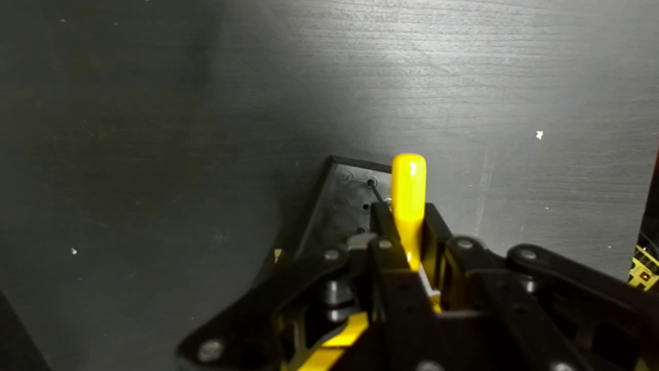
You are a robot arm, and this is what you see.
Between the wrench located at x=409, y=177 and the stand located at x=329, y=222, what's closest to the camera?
the wrench
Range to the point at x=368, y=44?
23.8 centimetres
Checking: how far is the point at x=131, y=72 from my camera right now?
23.0 centimetres
